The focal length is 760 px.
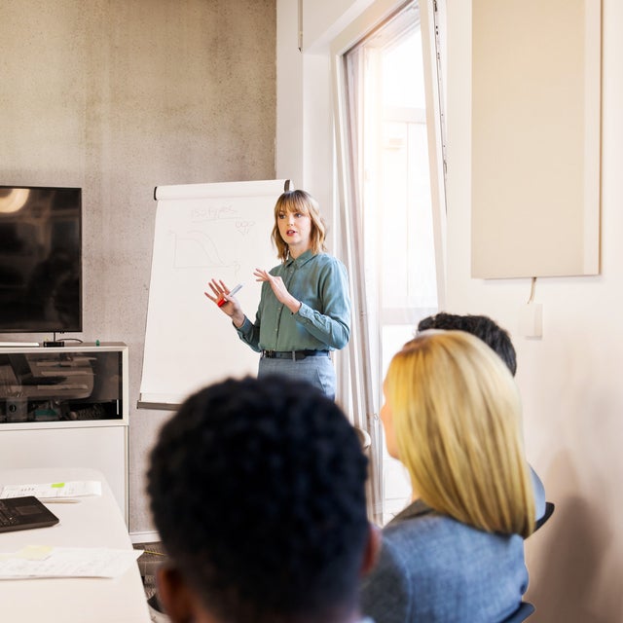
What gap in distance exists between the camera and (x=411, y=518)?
3.59 feet

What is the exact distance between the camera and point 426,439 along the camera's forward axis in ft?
3.39

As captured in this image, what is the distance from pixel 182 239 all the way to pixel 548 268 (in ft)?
7.58

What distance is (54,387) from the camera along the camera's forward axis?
3.70 metres

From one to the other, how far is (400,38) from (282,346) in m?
1.43

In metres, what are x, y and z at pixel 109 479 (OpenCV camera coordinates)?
(-0.96, 0.80, 3.64)

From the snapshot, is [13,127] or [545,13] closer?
[545,13]

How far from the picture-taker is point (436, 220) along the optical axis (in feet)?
8.98

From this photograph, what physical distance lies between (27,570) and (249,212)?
2.58 metres

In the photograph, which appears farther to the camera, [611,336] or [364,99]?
[364,99]

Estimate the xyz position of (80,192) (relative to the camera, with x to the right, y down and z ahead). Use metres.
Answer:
(-1.16, -0.60, 3.82)

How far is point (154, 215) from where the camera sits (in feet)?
13.9

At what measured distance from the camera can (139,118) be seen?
4211 mm

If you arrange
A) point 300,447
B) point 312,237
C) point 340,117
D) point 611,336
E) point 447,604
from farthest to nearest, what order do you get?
point 340,117 > point 312,237 > point 611,336 > point 447,604 > point 300,447

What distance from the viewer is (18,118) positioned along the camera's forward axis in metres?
3.99

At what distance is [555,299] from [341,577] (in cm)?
155

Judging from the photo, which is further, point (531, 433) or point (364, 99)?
point (364, 99)

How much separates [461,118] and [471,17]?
0.30 meters

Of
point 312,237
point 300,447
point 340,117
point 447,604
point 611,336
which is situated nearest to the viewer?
point 300,447

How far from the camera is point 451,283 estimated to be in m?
2.42

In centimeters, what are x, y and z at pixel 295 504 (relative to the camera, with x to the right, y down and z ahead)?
(-1, 12, 46)

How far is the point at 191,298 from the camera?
3785 millimetres

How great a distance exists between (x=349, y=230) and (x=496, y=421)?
2.70m
